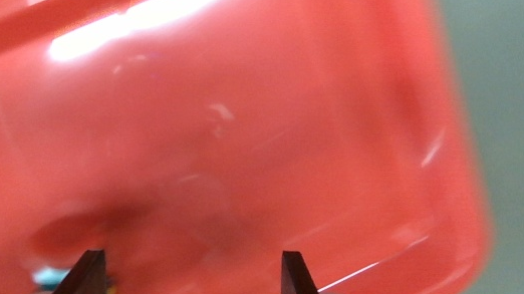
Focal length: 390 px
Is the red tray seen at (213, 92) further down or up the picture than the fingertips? up
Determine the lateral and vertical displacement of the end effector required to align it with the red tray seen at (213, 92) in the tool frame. 0.8 cm to the right; 7.2 cm up
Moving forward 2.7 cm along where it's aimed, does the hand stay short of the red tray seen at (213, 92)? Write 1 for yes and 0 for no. 1
